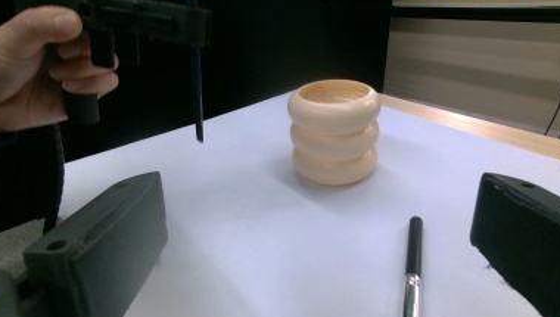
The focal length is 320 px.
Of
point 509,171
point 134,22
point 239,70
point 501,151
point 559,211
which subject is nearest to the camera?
point 559,211

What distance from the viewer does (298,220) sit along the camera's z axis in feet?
1.056

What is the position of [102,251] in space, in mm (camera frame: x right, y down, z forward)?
(-34, 18, 62)

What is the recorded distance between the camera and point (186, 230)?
12.80 inches

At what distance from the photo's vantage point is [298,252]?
0.284m

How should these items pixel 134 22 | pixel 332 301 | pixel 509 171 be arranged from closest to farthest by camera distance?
pixel 134 22
pixel 332 301
pixel 509 171

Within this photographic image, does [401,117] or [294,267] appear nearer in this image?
[294,267]

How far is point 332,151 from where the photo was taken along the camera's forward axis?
334mm

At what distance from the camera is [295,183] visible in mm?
380

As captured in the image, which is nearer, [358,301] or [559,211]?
[559,211]

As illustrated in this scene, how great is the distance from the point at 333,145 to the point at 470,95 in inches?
55.15

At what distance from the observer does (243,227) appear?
1.051 feet

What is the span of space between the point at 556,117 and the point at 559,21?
1.722 ft

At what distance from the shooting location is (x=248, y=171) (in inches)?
16.26

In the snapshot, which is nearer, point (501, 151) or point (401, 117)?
point (501, 151)

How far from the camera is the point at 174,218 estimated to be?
1.130ft

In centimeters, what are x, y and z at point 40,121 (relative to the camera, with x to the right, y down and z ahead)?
(-20.0, -3.1, 27.2)

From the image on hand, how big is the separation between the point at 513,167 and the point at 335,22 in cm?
98.2

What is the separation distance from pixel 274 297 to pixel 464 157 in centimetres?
29.3

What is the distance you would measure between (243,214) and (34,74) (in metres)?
0.214

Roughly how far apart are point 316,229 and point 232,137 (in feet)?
0.818

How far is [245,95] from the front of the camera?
1.053m

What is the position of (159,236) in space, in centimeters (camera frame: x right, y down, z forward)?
(-3.2, 2.1, 8.6)
